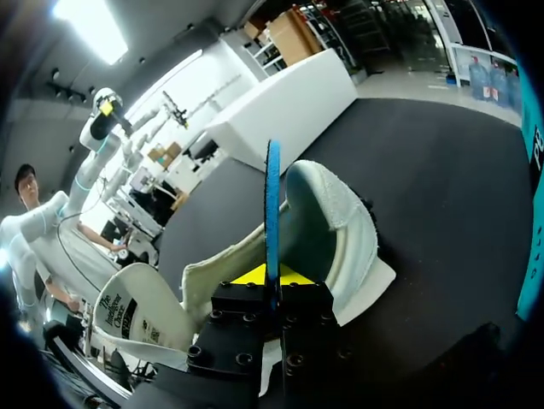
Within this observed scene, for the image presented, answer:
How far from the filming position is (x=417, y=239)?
12.8 cm

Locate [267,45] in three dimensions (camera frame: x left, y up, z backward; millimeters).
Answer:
(102, 3591, -2938)

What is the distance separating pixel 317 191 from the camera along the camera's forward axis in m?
0.100

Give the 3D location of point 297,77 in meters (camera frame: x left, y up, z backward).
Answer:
(-0.047, 0.233, -0.271)

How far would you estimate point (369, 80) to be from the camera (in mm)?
2174

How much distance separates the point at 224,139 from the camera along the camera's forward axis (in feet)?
1.372

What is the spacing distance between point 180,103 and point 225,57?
67.05 inches

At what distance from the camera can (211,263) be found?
115 mm

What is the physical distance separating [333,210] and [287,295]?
51 millimetres

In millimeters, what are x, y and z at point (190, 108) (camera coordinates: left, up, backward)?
(2038, 2367, -3696)

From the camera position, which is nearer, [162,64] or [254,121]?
[254,121]

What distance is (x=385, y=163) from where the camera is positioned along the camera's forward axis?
0.204 meters

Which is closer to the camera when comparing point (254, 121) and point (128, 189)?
point (254, 121)

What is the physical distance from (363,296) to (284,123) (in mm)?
286

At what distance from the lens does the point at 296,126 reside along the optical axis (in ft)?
1.024

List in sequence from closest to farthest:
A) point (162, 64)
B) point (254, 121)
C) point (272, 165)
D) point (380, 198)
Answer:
point (272, 165)
point (380, 198)
point (254, 121)
point (162, 64)

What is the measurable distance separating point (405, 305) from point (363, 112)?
0.353 metres

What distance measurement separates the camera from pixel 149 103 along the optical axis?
322.0cm

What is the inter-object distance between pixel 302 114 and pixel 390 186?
0.698 feet

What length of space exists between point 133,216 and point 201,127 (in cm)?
292.7

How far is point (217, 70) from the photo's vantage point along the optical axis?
356.2cm

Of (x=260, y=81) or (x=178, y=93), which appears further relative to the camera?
(x=260, y=81)

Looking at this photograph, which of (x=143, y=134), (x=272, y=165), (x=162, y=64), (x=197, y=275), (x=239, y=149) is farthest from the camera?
(x=162, y=64)
